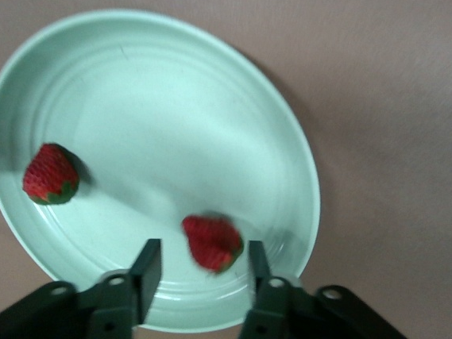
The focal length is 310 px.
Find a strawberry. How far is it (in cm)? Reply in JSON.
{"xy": [50, 179], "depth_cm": 18.2}
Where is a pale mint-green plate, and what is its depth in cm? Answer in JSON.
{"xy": [179, 130], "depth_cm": 17.6}
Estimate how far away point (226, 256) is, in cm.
16.6
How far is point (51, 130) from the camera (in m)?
0.189
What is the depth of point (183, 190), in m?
0.189
